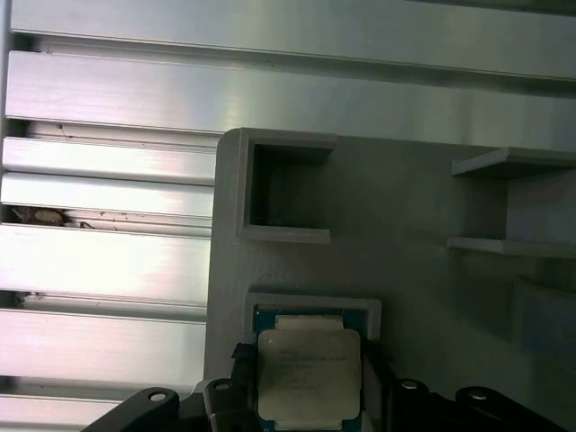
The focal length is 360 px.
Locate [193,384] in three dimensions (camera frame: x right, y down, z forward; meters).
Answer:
(-0.044, 0.077, 0.166)

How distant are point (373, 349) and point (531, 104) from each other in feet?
0.45

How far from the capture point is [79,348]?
16.5 cm

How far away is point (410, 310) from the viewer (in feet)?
0.53

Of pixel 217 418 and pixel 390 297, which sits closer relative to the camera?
pixel 217 418

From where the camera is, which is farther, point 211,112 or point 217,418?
point 211,112

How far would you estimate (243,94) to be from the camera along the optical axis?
165 millimetres

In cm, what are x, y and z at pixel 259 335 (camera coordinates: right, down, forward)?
(-1.1, 4.6, 14.2)

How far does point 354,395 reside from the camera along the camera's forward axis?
141 millimetres

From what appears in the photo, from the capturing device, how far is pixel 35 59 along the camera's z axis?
0.530ft

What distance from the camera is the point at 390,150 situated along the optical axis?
161 millimetres

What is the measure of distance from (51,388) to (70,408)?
0.043 ft

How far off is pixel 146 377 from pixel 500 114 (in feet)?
0.69

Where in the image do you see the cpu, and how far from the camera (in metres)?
(308, 376), 0.141 metres

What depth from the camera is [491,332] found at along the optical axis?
0.539 feet

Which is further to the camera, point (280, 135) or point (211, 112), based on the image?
point (211, 112)

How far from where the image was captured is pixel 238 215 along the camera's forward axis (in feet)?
0.40

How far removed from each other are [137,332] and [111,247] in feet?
0.14
